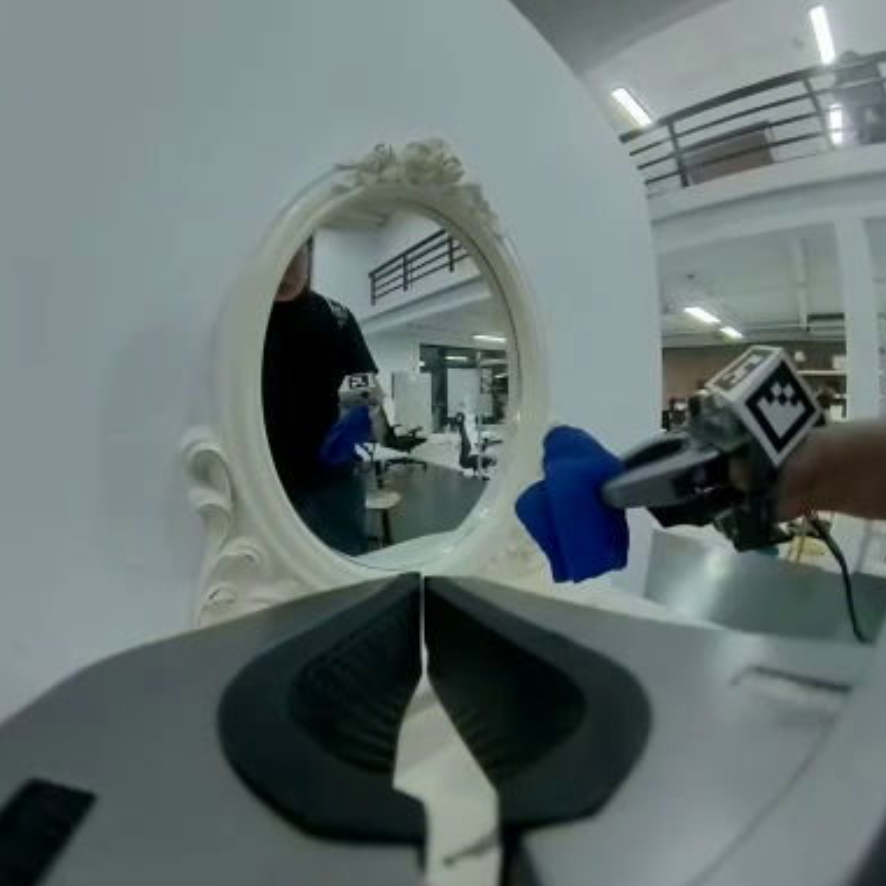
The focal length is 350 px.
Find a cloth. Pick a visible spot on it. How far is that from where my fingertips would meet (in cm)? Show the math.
Where the fingertips would meet: at (436, 563), depth ≈ 11.0 cm
Cloth: at (577, 502), depth ≈ 27.9 cm
Forward = object depth - fingertip depth = 27.9 - 11.0 = 16.9 cm
Right of the fingertips ≈ 13.3 cm
Down from the fingertips ≈ 3.3 cm
Total distance = sqrt(forward^2 + right^2 + down^2) = sqrt(16.9^2 + 13.3^2 + 3.3^2) = 21.8 cm
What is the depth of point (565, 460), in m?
0.301
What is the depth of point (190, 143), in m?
0.340
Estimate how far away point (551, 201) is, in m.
0.703
